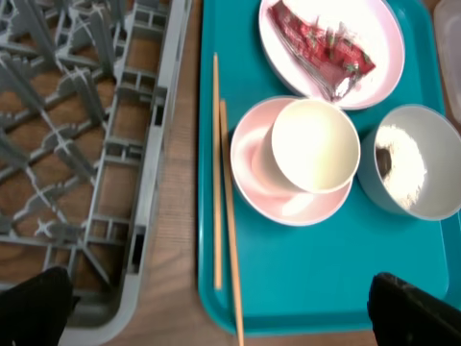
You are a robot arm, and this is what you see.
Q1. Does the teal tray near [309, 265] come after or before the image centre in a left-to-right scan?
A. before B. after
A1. B

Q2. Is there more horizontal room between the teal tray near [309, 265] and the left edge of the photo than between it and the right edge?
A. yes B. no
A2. A

